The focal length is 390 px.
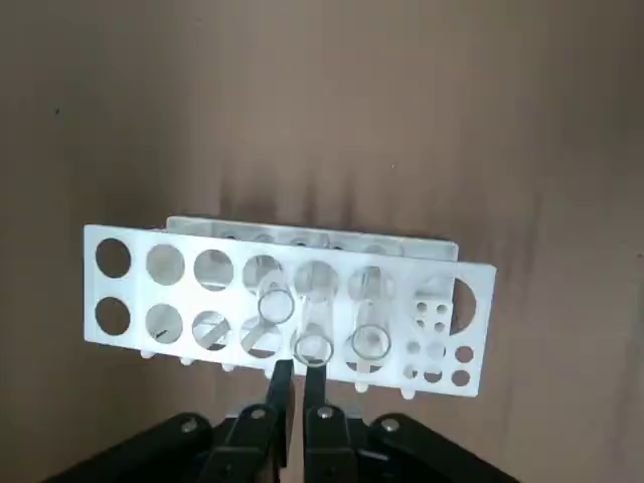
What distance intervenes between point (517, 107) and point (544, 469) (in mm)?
270

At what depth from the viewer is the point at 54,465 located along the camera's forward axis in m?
0.356

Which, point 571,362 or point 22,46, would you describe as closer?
point 571,362

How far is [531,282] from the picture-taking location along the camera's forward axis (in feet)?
0.912

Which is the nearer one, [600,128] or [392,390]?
[600,128]

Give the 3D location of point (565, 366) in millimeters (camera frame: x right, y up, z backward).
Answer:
(177, -90, -282)

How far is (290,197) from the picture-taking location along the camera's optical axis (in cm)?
29.5

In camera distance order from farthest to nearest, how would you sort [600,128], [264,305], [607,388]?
[607,388] > [600,128] > [264,305]

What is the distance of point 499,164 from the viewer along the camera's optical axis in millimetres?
271

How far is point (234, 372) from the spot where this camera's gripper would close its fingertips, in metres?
0.183

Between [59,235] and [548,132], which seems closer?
[548,132]

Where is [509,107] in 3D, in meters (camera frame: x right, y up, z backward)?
(0.128, 0.093, -0.265)

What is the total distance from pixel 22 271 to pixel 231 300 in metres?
0.249

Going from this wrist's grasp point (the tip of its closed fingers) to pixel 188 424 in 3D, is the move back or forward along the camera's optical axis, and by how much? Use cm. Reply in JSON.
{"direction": "back", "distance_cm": 5.2}

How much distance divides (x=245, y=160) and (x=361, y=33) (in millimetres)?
123

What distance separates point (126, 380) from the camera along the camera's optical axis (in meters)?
0.335

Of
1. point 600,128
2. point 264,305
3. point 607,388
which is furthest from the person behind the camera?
point 607,388

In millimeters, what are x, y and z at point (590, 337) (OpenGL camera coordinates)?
(192, -68, -277)

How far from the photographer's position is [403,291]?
7.70 inches

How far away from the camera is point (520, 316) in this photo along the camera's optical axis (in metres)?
0.282

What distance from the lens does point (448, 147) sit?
0.274m

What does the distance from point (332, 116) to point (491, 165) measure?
0.387 feet

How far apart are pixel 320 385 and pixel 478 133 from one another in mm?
218

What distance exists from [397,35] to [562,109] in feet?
0.403

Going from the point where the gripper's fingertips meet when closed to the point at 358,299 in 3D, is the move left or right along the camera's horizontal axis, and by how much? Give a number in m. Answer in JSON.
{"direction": "right", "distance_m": 0.027}

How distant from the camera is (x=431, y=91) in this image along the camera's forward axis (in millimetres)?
271

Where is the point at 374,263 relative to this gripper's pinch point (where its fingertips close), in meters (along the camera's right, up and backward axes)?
(0.034, 0.045, -0.039)
